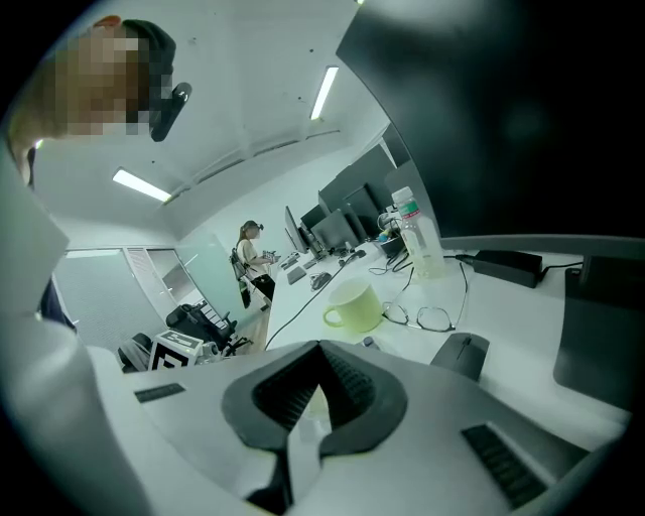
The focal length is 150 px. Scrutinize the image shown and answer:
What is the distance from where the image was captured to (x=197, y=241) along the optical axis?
278.3 cm

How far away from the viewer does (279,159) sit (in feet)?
10.765

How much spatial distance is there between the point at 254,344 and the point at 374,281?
2464mm

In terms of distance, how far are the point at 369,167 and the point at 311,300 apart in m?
0.735

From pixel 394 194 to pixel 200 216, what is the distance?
397.9cm

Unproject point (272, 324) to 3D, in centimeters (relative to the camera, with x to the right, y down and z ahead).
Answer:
(-19.6, 24.3, 56.4)

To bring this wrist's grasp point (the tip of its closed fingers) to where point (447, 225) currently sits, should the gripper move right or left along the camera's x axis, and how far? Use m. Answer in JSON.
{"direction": "right", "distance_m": 0.156}

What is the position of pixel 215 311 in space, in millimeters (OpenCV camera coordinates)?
(-2324, 1073, 2833)

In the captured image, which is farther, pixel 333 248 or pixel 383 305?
pixel 333 248

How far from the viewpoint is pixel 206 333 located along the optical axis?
1493mm

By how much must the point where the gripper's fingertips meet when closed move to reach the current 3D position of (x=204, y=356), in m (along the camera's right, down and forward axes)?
(-0.162, 0.081, 0.058)

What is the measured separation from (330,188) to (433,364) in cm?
103.5

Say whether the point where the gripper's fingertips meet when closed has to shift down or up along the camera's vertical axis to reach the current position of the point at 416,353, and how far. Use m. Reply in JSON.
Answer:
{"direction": "down", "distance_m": 0.079}

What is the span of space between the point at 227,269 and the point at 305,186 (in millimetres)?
2622

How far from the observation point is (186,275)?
2.554 meters

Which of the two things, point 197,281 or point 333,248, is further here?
point 197,281

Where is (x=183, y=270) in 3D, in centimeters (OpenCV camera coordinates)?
(-286.5, 16.6, 252.1)

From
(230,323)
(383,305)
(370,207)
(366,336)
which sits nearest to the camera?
(366,336)

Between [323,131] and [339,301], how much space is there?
501.9 centimetres

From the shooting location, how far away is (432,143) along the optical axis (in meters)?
0.113

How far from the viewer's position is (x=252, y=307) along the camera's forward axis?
10.288 ft

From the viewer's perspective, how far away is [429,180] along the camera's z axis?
0.466 feet

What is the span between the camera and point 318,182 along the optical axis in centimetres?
352.5

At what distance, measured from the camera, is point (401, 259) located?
45.4 cm

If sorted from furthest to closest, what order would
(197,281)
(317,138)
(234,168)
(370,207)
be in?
1. (317,138)
2. (234,168)
3. (197,281)
4. (370,207)

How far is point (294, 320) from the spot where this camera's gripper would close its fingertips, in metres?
0.414

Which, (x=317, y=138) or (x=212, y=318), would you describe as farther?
(x=317, y=138)
